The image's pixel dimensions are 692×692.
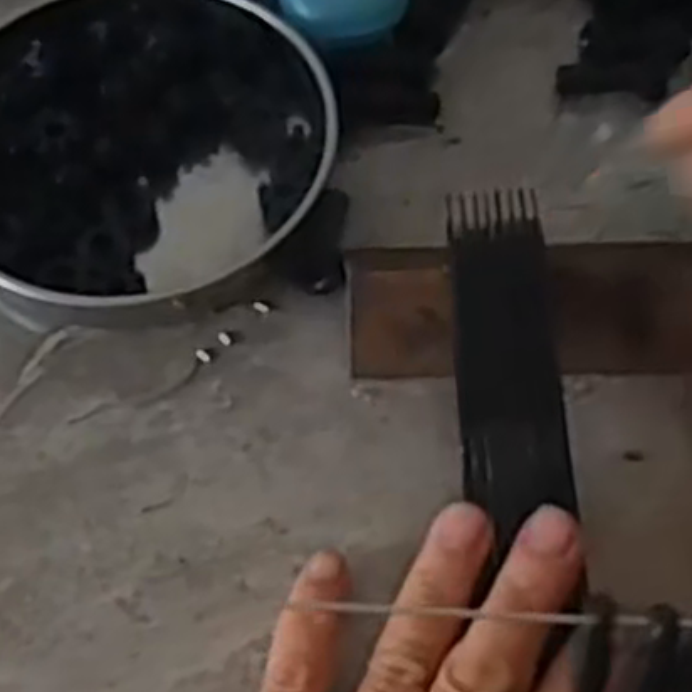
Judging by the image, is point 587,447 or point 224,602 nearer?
point 224,602

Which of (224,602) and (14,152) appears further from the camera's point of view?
(14,152)

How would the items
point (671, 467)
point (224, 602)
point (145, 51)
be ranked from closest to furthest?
point (224, 602) → point (671, 467) → point (145, 51)

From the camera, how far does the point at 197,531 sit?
13.77 inches

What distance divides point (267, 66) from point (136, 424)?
0.14m

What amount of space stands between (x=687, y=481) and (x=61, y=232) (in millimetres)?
215

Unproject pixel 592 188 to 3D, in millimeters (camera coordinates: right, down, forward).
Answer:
(85, -55, 418)

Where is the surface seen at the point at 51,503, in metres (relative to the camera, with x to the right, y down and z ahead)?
(-0.089, 0.048, 0.354)

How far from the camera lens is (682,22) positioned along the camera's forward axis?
45.1 centimetres

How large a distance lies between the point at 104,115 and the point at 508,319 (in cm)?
15.7

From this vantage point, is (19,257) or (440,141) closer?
(19,257)

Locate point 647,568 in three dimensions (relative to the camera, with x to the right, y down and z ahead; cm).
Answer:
(8.7, 6.5, 35.9)

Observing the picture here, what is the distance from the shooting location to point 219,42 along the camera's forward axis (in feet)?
1.38

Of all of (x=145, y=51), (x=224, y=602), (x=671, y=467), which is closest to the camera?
(x=224, y=602)

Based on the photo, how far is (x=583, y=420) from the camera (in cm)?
37.8

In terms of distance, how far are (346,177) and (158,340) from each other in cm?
9.5

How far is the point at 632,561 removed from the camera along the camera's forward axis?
360 millimetres

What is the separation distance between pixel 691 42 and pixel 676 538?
19.3 centimetres

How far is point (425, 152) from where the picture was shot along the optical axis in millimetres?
426

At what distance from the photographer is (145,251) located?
0.41 metres

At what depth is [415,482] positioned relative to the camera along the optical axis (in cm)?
36.6

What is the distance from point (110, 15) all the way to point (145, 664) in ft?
0.75

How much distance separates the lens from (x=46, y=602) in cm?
33.8
